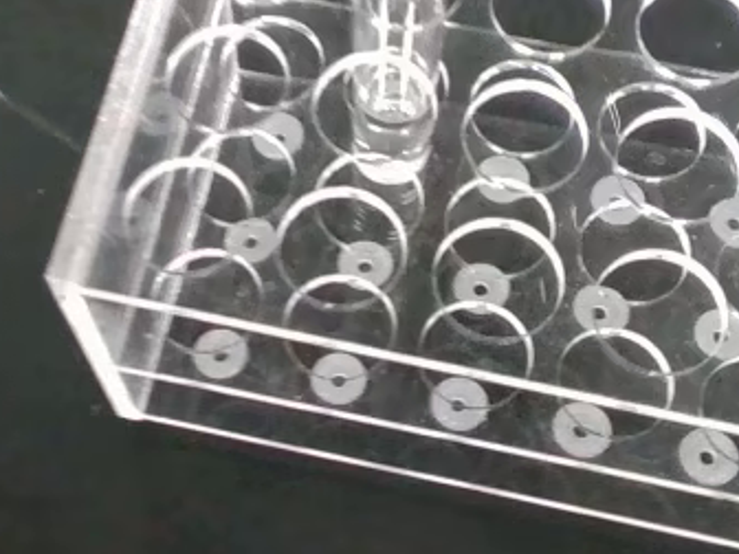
### Tell me the distance from the viewpoint to pixel [583, 486].
A: 12.2 cm B: 26.1 cm C: 2.7 cm D: 5.7 cm
B

### From this vantage point, how far off is pixel [671, 440]?
A: 26.2 cm B: 16.1 cm
A

### Work out how far pixel [102, 486] is from the camera's viewpoint.
A: 238.1 cm B: 113.7 cm C: 25.9 cm D: 54.3 cm
C

### How far away does pixel [579, 86] sit from the point where this was shot?
A: 22.0 cm B: 13.3 cm
A

